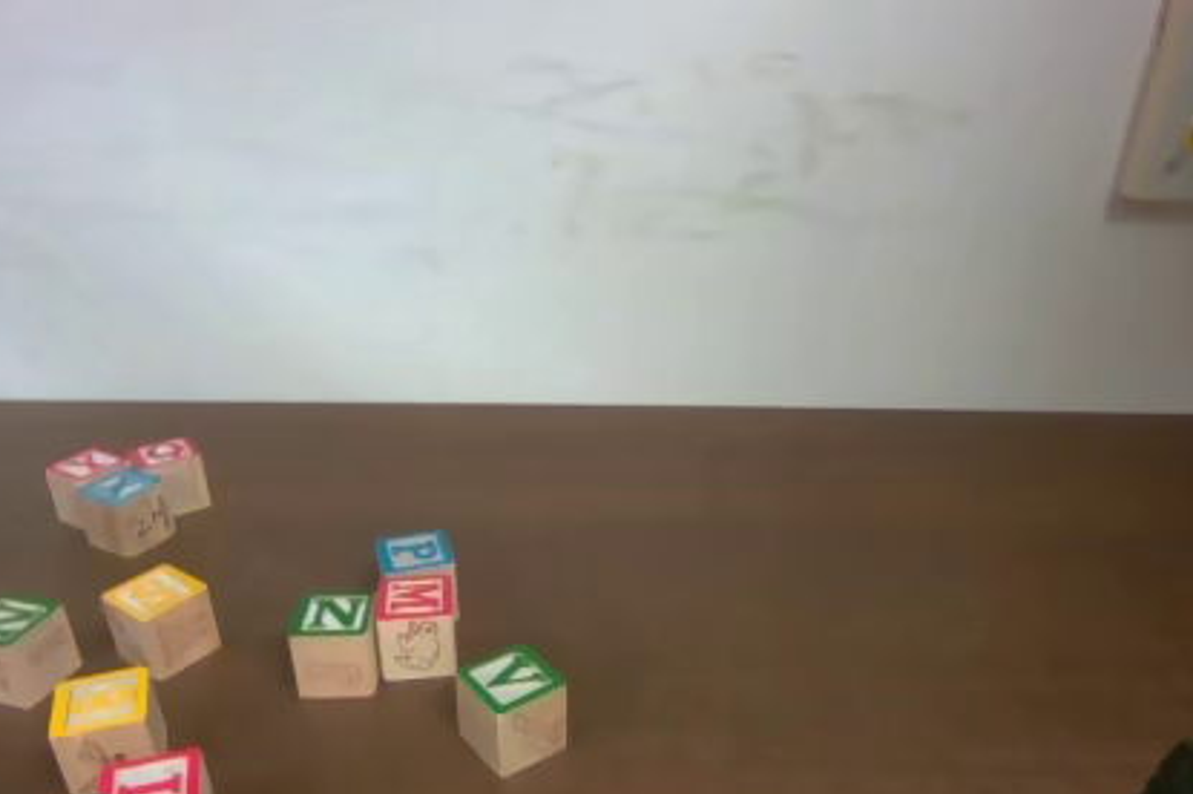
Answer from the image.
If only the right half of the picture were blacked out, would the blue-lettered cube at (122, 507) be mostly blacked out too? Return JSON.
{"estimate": "no"}
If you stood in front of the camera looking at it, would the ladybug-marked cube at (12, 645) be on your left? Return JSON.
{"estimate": "no"}
